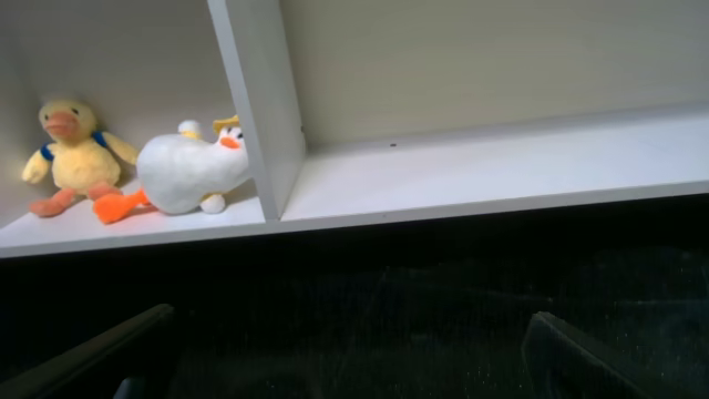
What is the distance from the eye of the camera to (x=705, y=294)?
1.067 feet

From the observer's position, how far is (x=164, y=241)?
324 mm

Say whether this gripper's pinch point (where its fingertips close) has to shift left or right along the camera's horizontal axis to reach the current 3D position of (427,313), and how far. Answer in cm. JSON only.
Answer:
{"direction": "right", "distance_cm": 6.7}

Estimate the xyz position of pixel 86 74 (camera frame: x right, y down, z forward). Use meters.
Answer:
(-0.313, -0.151, 0.423)

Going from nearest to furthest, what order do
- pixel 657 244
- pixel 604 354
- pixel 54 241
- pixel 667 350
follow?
pixel 604 354 → pixel 667 350 → pixel 54 241 → pixel 657 244

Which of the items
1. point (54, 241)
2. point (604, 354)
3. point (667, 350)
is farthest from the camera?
point (54, 241)

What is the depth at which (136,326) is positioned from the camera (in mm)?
81

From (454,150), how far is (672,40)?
0.29 metres

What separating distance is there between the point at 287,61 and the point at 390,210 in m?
0.22

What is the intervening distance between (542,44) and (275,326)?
437 millimetres

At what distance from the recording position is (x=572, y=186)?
0.33 meters

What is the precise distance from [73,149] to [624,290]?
0.58 meters

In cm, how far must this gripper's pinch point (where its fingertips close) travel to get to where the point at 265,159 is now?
22.9

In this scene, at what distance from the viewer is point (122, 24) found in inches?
15.78

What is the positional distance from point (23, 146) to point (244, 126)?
1.008 feet

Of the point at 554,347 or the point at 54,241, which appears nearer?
the point at 554,347

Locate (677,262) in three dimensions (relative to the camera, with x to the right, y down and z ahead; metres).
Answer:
(0.323, 0.059, 0.358)

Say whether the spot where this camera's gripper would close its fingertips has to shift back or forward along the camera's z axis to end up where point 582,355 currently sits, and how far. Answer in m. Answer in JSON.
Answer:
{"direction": "back", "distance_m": 0.026}

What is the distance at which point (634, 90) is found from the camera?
0.45m

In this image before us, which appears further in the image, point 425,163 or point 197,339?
point 425,163

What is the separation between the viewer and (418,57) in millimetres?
437

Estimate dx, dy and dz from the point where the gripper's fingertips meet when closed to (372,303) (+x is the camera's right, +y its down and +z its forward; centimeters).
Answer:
(1.9, 6.5, 24.7)

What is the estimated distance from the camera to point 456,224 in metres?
0.42

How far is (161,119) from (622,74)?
57.3 cm

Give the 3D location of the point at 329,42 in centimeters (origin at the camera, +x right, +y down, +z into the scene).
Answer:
(-2.7, -19.0, 42.9)

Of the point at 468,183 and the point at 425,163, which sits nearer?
the point at 468,183

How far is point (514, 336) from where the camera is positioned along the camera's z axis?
300 mm
